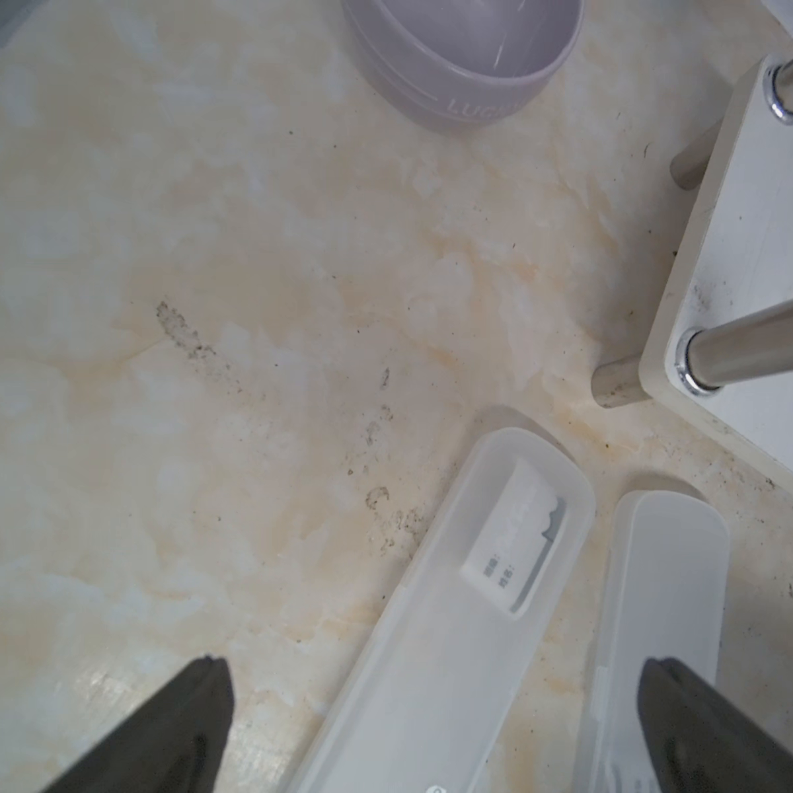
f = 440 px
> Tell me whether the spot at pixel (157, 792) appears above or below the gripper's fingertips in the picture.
below
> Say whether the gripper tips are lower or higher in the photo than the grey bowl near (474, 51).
lower
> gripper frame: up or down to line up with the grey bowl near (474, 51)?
up
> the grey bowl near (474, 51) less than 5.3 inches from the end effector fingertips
nope
